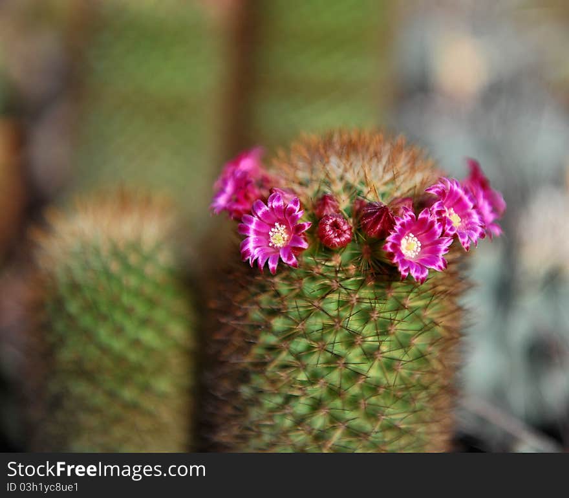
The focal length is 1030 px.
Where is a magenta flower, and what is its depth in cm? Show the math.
Pixel: (273, 233)
Edges: (259, 268), (294, 197)
Size in pixels = sqrt((294 - 259)**2 + (268 - 197)**2) = 79 px
Physical size ~ 1.9 cm
Distance from the camera = focal length * physical size / size in pixels = 1030 * 1.9 / 79 = 24.8 cm
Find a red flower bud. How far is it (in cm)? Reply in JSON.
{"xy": [334, 231], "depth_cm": 25.0}
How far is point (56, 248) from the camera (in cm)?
32.0
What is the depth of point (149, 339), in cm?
31.1
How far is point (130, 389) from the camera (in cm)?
31.1
